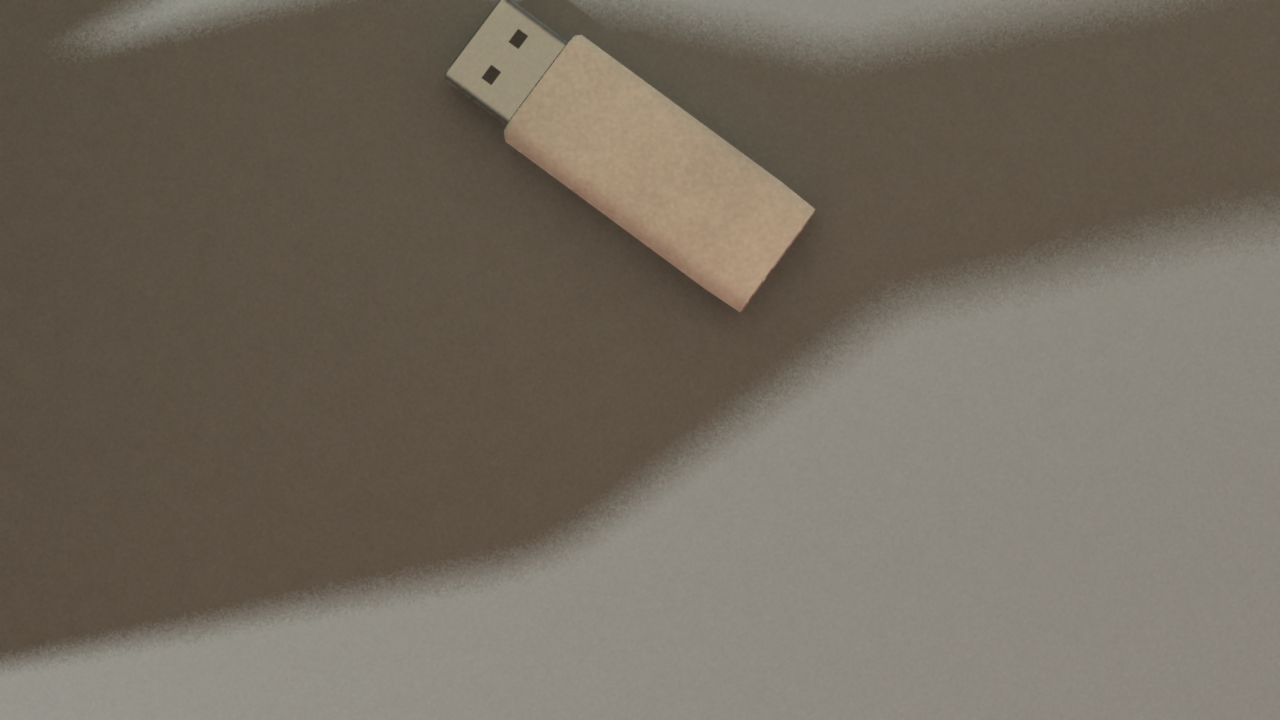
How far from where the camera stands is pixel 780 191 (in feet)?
1.64

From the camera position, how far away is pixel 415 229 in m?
0.51

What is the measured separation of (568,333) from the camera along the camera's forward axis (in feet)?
1.67

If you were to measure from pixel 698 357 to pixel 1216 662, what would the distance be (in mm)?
84

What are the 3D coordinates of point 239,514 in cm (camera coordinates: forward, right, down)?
(50.7, -5.6, 2.2)

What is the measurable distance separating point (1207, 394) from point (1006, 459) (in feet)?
0.10

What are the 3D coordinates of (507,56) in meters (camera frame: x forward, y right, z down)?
(0.503, -0.018, -0.042)

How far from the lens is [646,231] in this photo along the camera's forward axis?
1.642ft

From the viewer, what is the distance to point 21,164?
510 mm

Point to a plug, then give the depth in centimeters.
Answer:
(631,152), 50.1 centimeters

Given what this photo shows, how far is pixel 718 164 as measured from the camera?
1.643 feet

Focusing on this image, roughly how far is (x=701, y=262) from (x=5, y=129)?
0.330 ft

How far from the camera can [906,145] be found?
1.675 ft

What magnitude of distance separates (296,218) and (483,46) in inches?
1.43

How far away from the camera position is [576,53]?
1.646 ft
